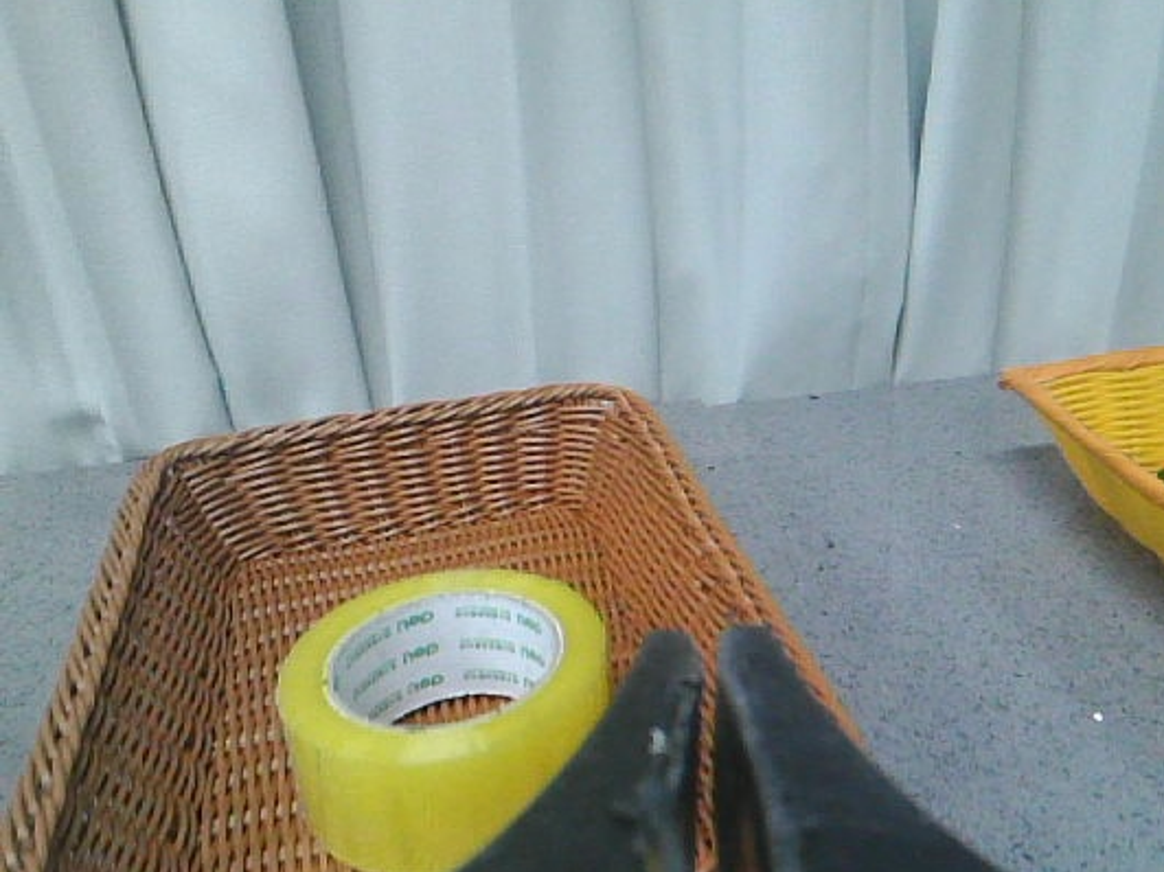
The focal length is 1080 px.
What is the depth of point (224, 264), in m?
0.60
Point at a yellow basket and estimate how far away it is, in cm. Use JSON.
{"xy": [1132, 397], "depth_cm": 60.1}
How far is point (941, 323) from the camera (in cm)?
72.7
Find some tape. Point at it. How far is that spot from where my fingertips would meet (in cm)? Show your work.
Where the fingertips would meet: at (699, 758), depth ≈ 11.6 cm
Tape: at (402, 800), depth ≈ 32.7 cm
Ahead = object depth - fingertip depth = 32.7 - 11.6 = 21.1 cm
Right of the fingertips ≈ -9.0 cm
Down from the fingertips ≈ 7.2 cm
Total distance = sqrt(ahead^2 + right^2 + down^2) = sqrt(21.1^2 + (-9.0)^2 + 7.2^2) = 24.0 cm
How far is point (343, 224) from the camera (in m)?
0.62
